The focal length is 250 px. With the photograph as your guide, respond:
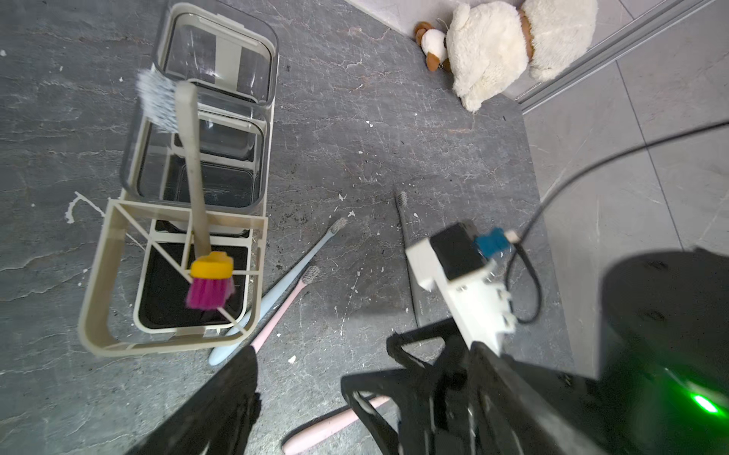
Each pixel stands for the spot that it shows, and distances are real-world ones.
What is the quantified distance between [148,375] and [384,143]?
36.0 cm

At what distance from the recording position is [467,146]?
50.2 cm

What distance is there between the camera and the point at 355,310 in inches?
12.06

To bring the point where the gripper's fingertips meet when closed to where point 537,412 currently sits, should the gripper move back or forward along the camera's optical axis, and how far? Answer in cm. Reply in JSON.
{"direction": "back", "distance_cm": 3.7}

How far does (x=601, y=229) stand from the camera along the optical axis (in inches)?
21.30

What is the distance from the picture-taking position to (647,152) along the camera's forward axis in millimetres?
493

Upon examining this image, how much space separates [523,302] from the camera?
470mm

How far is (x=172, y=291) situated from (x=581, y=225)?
0.74 metres

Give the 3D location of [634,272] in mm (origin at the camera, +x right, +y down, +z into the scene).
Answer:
(104, 20, 98)

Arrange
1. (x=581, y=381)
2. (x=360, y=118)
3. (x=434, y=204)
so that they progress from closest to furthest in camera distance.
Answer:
(x=581, y=381) → (x=360, y=118) → (x=434, y=204)

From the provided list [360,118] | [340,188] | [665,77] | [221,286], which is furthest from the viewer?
[665,77]

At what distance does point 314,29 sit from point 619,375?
0.46m

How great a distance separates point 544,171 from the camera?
63.9cm

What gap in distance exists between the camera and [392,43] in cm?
46.5

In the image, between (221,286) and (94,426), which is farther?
(94,426)

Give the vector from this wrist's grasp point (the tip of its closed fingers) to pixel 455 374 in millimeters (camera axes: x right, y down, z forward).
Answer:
(50, 30, 44)

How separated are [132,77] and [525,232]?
649 mm

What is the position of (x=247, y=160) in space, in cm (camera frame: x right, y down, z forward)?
(-12.2, -5.6, 26.9)

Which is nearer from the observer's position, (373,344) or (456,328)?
(456,328)

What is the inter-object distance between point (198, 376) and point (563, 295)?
697 millimetres

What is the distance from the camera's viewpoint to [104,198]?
0.721 feet

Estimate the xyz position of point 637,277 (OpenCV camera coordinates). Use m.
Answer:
(0.103, 0.021, 0.096)

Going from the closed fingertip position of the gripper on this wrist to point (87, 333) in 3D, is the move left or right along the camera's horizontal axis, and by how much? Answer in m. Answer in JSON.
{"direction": "left", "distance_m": 0.131}

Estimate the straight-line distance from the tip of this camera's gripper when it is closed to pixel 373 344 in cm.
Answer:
23.1

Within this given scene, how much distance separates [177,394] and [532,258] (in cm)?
59.0

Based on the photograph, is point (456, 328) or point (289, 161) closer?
point (456, 328)

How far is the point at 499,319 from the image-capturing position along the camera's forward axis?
0.529 ft
